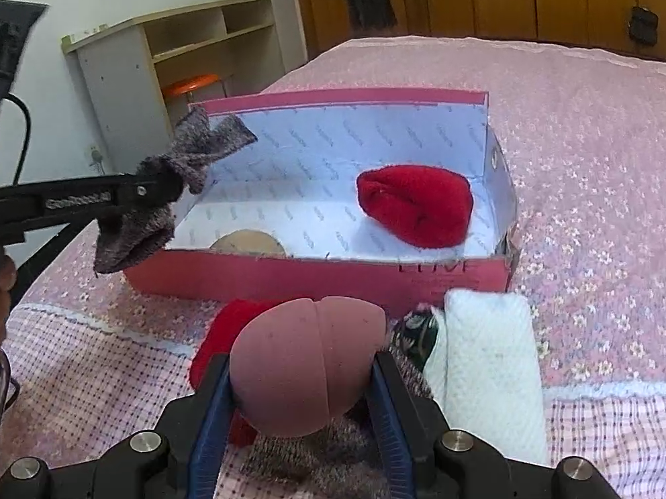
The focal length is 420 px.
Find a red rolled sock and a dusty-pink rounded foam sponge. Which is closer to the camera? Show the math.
Red rolled sock: pixel (415, 206), depth: about 27.6 cm
Dusty-pink rounded foam sponge: pixel (308, 364), depth: about 10.4 cm
Comparison: 10.4 < 27.6
Closer: dusty-pink rounded foam sponge
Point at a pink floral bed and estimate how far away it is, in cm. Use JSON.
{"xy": [640, 183], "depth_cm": 31.5}
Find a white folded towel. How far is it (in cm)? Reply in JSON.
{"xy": [489, 377], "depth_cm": 17.4}
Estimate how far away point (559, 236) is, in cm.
26.0
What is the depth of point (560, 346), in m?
0.20
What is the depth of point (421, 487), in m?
0.07
